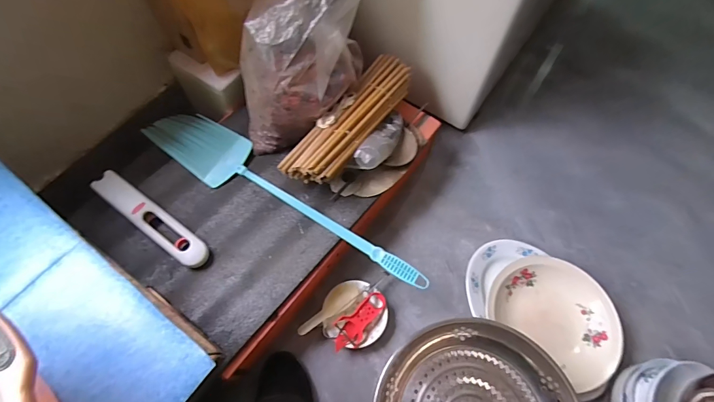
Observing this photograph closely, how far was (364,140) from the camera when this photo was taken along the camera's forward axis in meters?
0.661

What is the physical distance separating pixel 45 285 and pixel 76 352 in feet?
0.305

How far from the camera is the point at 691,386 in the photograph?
0.562 m

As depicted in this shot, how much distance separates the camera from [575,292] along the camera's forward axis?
0.703m

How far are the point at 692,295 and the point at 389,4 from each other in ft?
2.741

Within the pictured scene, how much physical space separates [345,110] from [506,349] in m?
0.478

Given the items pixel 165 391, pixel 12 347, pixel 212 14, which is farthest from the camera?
pixel 212 14

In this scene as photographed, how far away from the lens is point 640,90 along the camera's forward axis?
3.346ft

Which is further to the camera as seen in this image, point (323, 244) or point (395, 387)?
point (323, 244)

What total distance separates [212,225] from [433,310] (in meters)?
0.435

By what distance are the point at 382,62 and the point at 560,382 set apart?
0.618 meters

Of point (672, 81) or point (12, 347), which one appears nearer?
point (12, 347)

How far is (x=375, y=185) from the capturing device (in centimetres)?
69.7

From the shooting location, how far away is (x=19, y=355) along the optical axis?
287 millimetres

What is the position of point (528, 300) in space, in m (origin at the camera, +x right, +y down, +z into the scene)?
(0.325, 0.189, 0.712)

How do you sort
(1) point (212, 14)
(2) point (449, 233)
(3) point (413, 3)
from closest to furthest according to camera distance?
(1) point (212, 14), (3) point (413, 3), (2) point (449, 233)

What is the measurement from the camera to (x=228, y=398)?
2.034ft

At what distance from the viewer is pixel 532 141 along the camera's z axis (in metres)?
0.908

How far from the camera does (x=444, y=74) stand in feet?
2.646

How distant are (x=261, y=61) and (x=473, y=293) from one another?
1.815 ft

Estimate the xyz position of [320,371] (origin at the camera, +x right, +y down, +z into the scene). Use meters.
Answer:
(-0.065, 0.299, 0.660)

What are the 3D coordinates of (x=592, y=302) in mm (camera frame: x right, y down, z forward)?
(428, 185, 684)

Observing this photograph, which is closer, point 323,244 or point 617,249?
point 323,244
